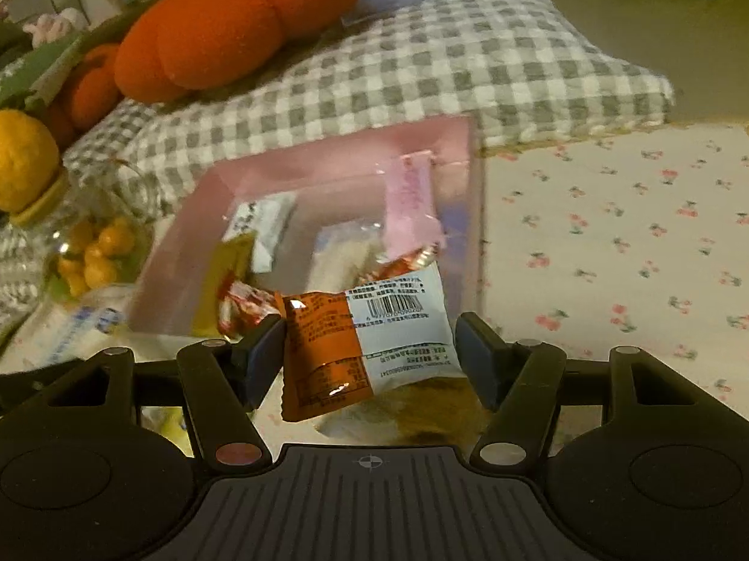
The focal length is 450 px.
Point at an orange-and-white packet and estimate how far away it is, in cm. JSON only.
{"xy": [358, 343], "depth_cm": 12.8}
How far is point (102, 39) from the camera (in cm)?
81.0
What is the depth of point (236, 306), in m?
0.273
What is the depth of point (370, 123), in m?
0.385
